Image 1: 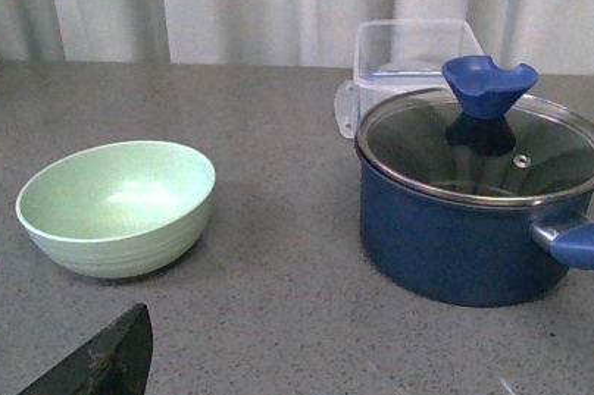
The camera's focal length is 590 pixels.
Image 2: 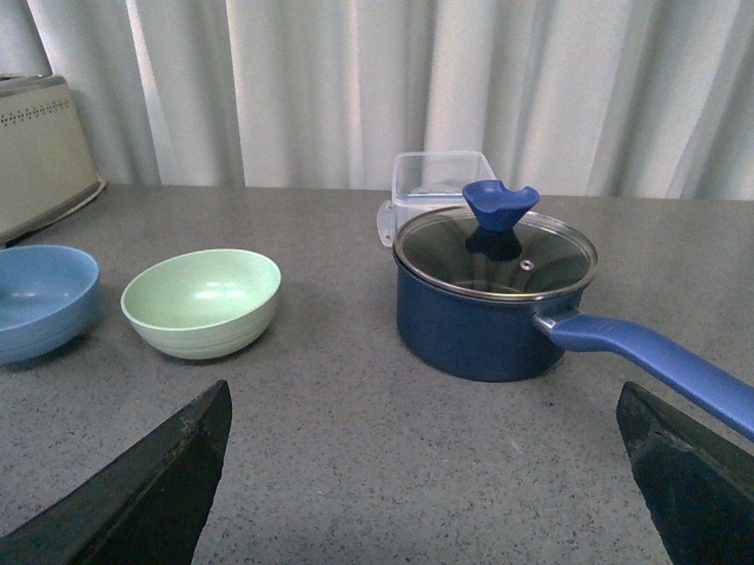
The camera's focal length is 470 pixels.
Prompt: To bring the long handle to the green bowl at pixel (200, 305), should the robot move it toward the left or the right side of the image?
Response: left

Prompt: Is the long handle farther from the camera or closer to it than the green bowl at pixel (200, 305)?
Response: closer

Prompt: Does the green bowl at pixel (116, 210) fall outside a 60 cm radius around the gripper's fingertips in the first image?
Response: nope

